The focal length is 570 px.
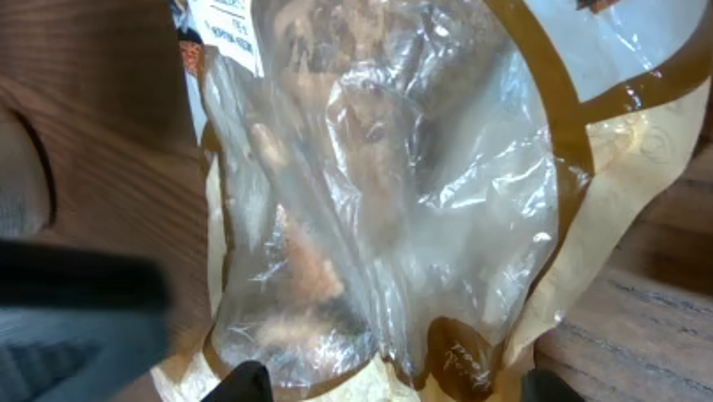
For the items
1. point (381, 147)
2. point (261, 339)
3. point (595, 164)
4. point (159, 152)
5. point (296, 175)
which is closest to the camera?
point (595, 164)

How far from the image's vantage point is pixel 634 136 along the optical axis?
88 mm

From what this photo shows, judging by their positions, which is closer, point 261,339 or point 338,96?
point 338,96

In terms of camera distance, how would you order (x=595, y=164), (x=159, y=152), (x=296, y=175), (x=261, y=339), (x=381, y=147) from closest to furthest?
(x=595, y=164) → (x=381, y=147) → (x=296, y=175) → (x=261, y=339) → (x=159, y=152)

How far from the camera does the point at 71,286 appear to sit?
0.135 metres

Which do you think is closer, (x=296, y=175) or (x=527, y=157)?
(x=527, y=157)

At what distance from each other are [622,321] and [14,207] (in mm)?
279

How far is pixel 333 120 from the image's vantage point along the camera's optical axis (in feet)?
0.395

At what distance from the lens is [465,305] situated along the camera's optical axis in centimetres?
11.1

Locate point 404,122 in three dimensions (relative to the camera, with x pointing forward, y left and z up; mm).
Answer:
(110, -9, 15)

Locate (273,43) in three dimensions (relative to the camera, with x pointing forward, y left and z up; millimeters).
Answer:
(126, 18, 35)

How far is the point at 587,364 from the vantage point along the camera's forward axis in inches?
4.66

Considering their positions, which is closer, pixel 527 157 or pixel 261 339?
pixel 527 157

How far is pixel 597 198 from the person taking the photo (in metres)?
0.094

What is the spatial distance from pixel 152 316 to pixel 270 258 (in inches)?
1.23

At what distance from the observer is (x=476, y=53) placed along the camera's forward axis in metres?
0.097

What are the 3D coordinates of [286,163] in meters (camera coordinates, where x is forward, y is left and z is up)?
(0.136, 0.016, 0.009)

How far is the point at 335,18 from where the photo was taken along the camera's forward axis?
115 mm

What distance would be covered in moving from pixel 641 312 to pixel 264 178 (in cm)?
9.3

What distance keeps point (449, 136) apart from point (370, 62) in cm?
2.2

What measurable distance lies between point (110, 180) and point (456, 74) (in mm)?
196

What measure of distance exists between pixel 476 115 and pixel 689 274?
0.048 m

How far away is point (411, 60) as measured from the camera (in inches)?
4.16
